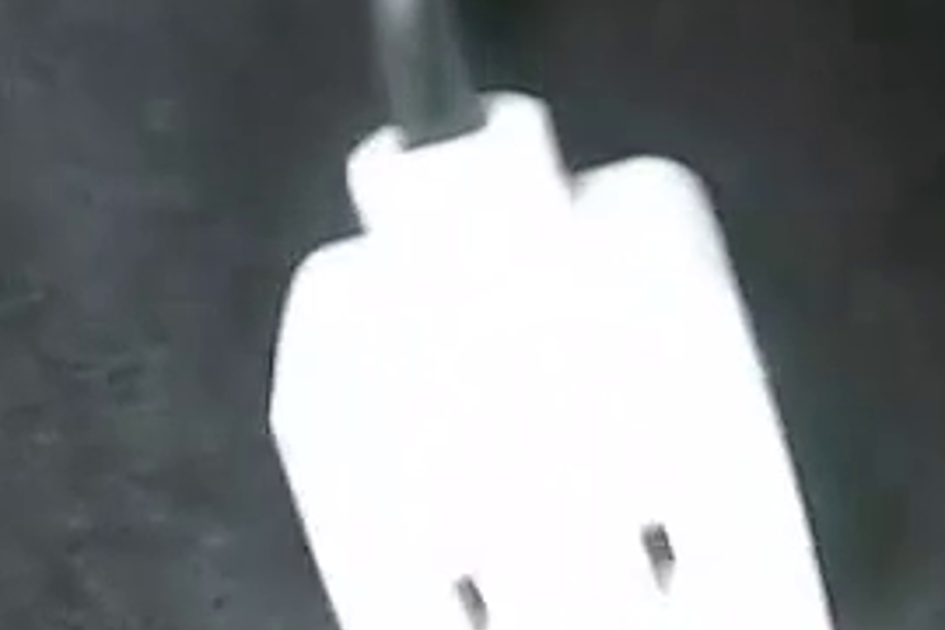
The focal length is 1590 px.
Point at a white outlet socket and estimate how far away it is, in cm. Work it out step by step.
Location: (568, 575)
Edge pixels: (277, 352), (716, 220)
Span in pixels = sqrt((716 - 277)^2 + (352 - 220)^2) = 458 px
Physical span ≈ 2.7 cm
Distance from the camera = focal length * physical span / span in pixels = 1590 * 2.7 / 458 = 9.4 cm
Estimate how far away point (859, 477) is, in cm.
11.6
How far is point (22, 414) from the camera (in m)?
0.109
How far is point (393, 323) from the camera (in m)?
0.093
